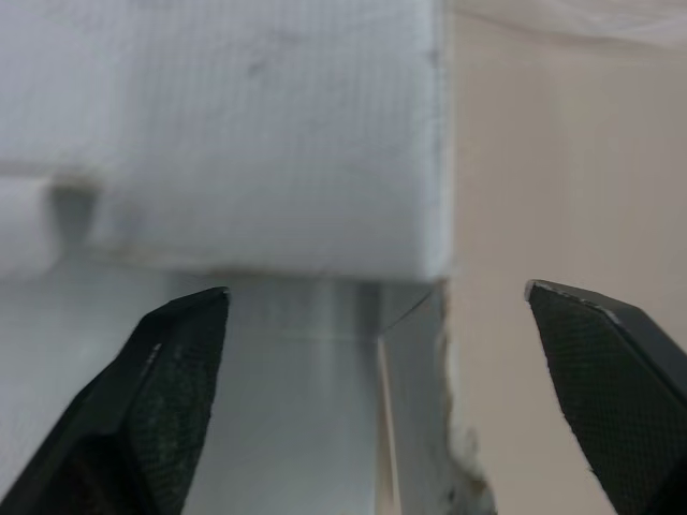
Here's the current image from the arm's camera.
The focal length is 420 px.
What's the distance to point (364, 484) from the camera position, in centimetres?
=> 13.5
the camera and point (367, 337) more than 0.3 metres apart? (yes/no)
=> No
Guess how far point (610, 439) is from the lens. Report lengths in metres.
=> 0.070
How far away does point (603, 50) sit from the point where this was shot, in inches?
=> 7.6
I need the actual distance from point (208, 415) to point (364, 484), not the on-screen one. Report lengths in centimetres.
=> 7.4
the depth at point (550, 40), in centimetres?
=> 19.1
